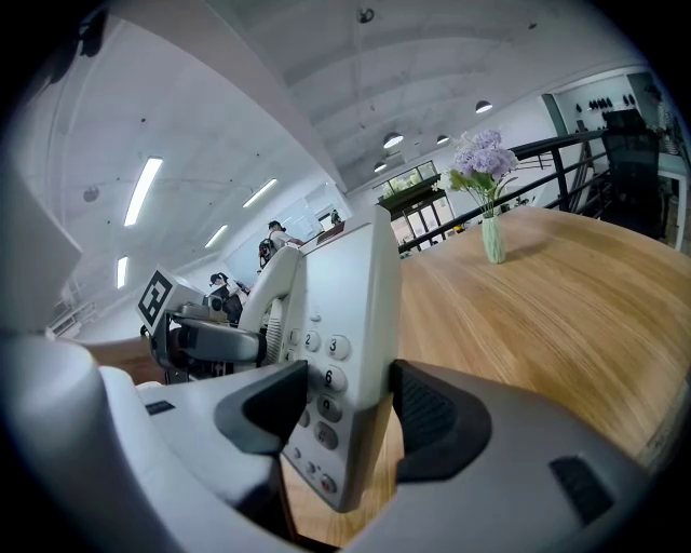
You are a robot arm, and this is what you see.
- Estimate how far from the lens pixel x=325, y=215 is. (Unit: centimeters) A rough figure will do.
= 505
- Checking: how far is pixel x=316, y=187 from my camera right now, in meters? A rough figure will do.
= 4.54
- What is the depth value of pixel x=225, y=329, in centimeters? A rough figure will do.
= 10
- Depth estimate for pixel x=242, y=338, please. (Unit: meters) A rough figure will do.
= 0.11
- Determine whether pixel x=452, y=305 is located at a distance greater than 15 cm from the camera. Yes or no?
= Yes
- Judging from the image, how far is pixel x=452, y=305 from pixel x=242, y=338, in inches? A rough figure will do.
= 15
